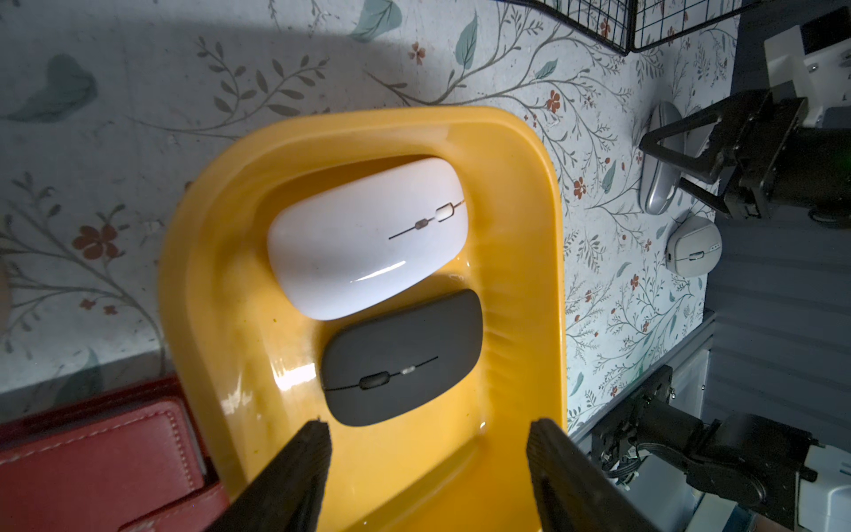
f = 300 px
Measured perpendicular to the gripper's pointing axis, is the flat matte black mouse at column 400, row 356 at most 1 cm away? Return a boolean. -> false
For the flat glossy white mouse at column 364, row 240 to reach the flat matte black mouse at column 400, row 356, which vertical direction in the image does it need to move? -> down
Assume the gripper stays where it is. Does the flat glossy white mouse at column 364, row 240 need to move right to align with it? Return a boolean. -> true
